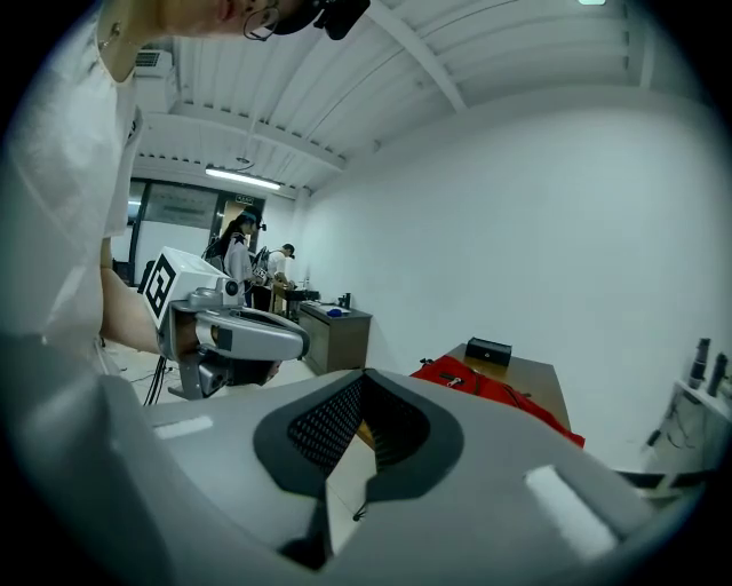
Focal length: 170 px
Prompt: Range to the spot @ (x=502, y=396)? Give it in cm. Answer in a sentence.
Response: The spot @ (x=502, y=396) sits 32.0 centimeters from the camera.

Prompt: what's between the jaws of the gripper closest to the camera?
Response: nothing, the jaws aren't holding anything.

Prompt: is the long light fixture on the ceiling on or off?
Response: it's on

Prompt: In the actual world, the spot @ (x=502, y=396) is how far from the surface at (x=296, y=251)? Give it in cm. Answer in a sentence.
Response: The distance of the spot @ (x=502, y=396) from the surface at (x=296, y=251) is about 353.9 centimeters.

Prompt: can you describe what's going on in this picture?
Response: a fisheye view from a gripper in a white-walled room, with a person in white up close wearing another gripper device, a red fabric item on a table, and a couple of people at work in the background.

